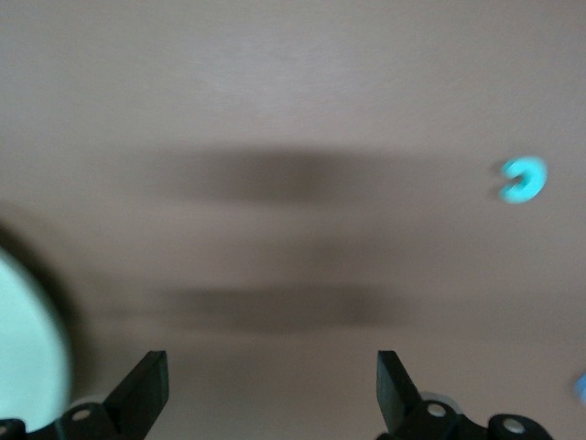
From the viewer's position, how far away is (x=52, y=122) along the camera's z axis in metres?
0.198

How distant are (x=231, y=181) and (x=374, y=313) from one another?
0.413ft

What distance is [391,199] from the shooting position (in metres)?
0.214

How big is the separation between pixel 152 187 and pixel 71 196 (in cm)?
4.9

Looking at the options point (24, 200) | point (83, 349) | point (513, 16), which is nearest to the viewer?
point (513, 16)

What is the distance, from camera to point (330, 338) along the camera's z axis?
0.239 meters

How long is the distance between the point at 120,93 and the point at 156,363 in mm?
145

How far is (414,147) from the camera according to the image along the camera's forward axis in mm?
206

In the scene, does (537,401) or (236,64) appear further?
(537,401)

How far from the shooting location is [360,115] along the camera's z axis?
201 millimetres

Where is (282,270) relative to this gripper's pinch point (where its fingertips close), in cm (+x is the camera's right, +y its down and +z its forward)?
(0.2, -3.3, 6.1)

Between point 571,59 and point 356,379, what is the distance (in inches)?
9.20

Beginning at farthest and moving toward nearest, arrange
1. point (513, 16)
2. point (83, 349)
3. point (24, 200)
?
point (83, 349)
point (24, 200)
point (513, 16)

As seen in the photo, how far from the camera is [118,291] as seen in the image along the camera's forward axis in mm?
226

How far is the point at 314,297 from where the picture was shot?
0.756ft

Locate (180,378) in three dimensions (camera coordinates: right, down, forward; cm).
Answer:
(-8.0, 10.7, 24.5)

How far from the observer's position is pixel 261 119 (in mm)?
200

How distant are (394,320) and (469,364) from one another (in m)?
0.066

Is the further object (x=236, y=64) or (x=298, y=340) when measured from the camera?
(x=298, y=340)

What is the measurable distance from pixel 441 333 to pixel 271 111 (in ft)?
0.597

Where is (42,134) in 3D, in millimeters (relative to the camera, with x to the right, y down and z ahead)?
(-144, -51, 200)

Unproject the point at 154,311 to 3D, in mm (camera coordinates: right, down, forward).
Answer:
(-92, 57, 231)

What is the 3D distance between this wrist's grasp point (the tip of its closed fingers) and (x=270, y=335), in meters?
0.074

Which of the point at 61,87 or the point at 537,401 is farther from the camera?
the point at 537,401

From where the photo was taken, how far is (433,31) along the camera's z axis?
0.189 metres

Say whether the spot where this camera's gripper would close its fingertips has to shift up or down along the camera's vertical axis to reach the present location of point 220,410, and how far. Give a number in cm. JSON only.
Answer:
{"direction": "down", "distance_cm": 7.1}

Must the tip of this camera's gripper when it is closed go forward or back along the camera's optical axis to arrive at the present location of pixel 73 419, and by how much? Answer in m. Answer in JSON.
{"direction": "back", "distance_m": 0.064}
